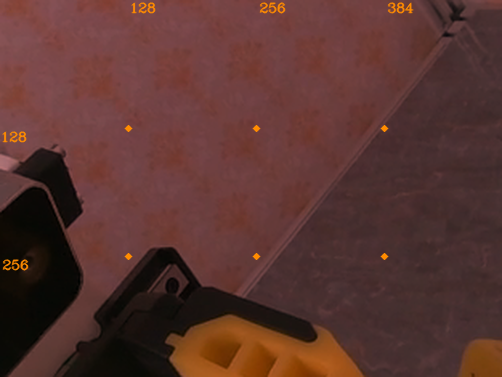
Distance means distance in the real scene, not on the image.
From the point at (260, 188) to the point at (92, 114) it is 241 millimetres.
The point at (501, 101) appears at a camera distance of 668 millimetres.
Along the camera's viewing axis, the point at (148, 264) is 212 millimetres out.
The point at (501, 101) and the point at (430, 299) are 234 millimetres apart.
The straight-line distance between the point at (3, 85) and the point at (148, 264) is 487 millimetres.
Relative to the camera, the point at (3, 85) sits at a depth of 625 millimetres.
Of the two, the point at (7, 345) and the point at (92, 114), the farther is the point at (92, 114).
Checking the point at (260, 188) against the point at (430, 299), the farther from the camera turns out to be the point at (260, 188).
